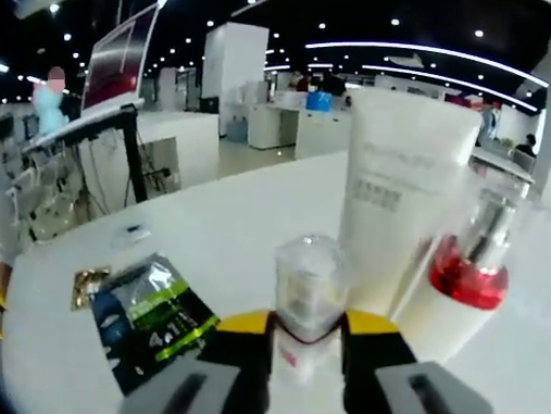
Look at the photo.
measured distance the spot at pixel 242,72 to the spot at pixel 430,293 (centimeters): 476.2
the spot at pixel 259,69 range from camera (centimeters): 407.4
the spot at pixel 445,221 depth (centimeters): 7.3
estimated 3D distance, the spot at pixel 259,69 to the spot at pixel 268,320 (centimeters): 493.1
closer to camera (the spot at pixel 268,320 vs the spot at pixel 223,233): spot at pixel 268,320
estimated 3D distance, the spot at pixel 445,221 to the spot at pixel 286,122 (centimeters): 386.4
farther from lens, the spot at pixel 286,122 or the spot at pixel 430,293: spot at pixel 286,122
